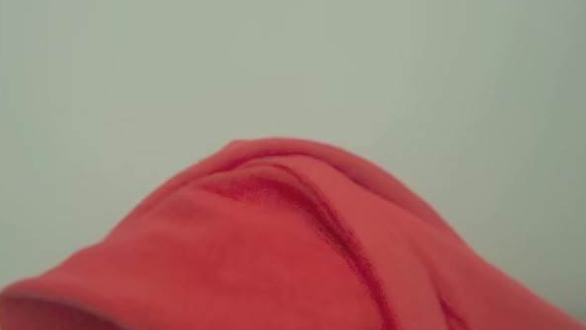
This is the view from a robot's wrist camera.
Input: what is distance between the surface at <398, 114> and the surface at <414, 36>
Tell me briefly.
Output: approx 111 millimeters
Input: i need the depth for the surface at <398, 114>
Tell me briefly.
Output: The camera is 728 millimeters from the surface at <398, 114>.
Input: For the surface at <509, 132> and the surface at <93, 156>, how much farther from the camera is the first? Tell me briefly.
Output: The surface at <509, 132> is 142 millimeters farther back.
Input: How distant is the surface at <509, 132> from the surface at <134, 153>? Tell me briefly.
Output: Just about 566 millimeters.
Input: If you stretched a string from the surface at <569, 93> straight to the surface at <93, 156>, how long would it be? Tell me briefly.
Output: Approximately 728 millimeters.
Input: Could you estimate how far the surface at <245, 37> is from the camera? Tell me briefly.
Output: 649 millimeters, roughly.
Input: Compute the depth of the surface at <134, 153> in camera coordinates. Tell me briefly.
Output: Somewhere near 652 millimeters.
